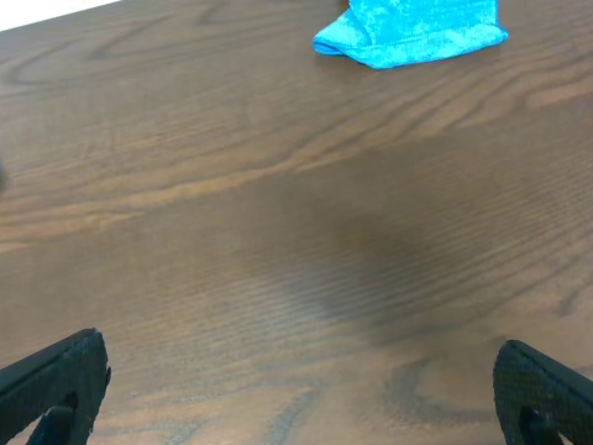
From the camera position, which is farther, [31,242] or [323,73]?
[323,73]

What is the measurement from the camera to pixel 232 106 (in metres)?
0.410

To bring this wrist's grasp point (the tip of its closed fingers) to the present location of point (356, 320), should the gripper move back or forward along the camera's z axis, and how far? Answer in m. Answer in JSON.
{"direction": "forward", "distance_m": 0.197}

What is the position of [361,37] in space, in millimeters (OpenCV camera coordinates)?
(67, -190, 410)

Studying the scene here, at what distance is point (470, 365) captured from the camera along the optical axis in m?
0.269

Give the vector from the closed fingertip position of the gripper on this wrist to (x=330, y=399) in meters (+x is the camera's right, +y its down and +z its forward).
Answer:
(0.022, 0.085, 0.174)

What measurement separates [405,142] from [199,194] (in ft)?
0.633

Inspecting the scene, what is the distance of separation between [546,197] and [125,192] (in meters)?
0.366

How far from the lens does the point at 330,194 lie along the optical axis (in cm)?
34.6

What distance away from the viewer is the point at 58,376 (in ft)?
0.252

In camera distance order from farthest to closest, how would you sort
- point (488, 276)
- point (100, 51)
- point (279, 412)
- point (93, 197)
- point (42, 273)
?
1. point (100, 51)
2. point (93, 197)
3. point (42, 273)
4. point (488, 276)
5. point (279, 412)

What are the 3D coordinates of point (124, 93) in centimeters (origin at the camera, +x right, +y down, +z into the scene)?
(-19.0, -14.2, 43.9)

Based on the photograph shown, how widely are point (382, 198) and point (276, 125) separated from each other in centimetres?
13.0

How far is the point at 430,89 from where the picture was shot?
0.391 meters

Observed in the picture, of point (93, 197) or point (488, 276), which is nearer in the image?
point (488, 276)

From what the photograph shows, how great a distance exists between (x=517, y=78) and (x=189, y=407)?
16.11 inches

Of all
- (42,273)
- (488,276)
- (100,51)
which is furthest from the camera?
(100,51)

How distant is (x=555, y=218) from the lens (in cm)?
31.3

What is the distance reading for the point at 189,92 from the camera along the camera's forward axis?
0.428 metres

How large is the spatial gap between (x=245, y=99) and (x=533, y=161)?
0.906 ft

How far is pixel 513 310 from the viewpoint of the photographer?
11.13 inches

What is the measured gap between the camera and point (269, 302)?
1.005 ft

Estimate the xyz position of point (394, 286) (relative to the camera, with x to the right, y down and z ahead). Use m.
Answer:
(0.074, 0.048, 0.301)

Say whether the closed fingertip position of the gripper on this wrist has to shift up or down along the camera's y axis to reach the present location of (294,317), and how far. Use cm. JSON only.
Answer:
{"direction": "down", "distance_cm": 3.6}

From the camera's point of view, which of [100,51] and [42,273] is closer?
[42,273]

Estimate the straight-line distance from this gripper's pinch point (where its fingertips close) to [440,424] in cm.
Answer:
20.7

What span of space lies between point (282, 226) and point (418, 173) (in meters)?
0.126
